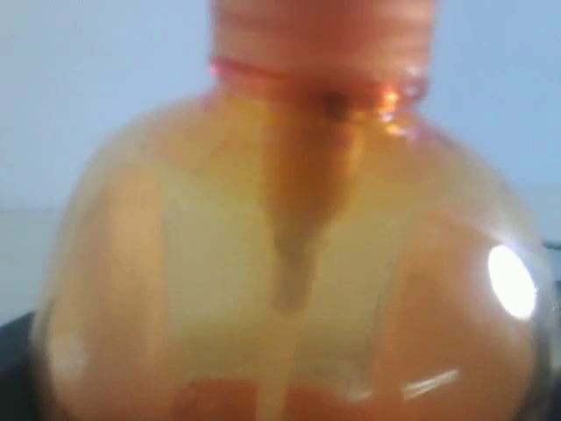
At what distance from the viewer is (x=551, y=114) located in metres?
0.493

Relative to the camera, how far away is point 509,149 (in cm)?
51.0

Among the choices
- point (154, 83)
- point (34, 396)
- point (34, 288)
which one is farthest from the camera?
point (154, 83)

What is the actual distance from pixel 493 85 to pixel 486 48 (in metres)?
0.044

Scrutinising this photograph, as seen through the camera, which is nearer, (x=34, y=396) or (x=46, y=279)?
(x=34, y=396)

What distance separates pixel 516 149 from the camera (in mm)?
511

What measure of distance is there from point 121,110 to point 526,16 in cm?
39.7

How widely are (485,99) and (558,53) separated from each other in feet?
0.274

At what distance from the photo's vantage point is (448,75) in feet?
1.459

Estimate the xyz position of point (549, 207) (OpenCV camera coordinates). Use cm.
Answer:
(30.9, 1.9, 49.8)

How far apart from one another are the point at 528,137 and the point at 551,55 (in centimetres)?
9.5

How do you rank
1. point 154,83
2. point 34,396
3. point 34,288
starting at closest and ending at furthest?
1. point 34,396
2. point 34,288
3. point 154,83

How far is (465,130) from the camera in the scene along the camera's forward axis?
48.4 cm

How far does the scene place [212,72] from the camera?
40.0cm

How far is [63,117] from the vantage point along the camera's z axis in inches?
15.33

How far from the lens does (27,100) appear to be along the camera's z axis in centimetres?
37.6

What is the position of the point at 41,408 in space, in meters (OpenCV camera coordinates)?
(-0.036, 0.033, 0.066)

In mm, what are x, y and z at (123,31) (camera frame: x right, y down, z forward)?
(-131, -134, 366)

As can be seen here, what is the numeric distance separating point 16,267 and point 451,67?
0.434 m

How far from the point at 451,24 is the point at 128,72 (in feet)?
0.999

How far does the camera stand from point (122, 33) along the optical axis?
0.367 metres

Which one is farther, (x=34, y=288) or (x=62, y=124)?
(x=62, y=124)
